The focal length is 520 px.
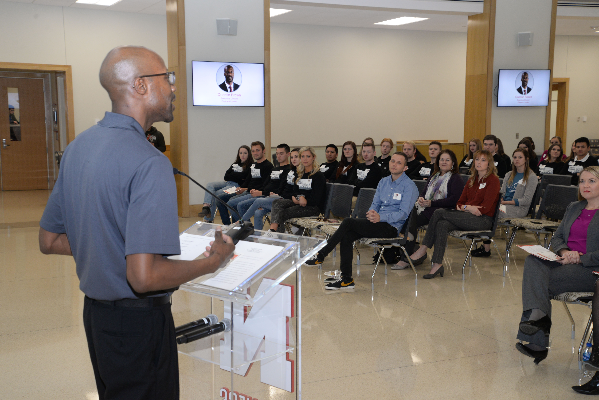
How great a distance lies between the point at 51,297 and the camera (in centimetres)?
444

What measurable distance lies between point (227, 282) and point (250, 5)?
286 inches

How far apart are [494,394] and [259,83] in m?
6.56

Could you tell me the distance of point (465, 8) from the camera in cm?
934

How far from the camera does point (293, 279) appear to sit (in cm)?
200

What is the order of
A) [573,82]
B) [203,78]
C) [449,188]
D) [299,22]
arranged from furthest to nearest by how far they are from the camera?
[573,82], [299,22], [203,78], [449,188]

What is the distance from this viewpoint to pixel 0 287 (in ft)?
15.5

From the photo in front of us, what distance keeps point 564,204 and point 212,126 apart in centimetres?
517

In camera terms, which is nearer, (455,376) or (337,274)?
(455,376)

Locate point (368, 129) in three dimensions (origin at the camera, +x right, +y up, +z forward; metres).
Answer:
(1.77, 1.82, 13.33)

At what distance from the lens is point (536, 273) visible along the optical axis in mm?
3230

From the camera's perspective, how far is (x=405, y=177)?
202 inches

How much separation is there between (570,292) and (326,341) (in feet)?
5.12

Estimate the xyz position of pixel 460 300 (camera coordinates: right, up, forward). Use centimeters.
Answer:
(137, -85, 441)

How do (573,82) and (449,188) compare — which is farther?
(573,82)

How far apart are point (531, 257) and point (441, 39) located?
11.6m

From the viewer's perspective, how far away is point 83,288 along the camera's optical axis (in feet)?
4.84

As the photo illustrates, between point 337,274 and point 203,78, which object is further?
point 203,78

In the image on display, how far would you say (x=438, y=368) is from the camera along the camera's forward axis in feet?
10.1

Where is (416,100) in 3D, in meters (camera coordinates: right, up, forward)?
(3.11, 2.64, 13.79)

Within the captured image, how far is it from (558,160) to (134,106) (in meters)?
7.83

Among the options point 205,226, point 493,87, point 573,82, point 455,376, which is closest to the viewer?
point 205,226

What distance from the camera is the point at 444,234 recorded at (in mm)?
5168
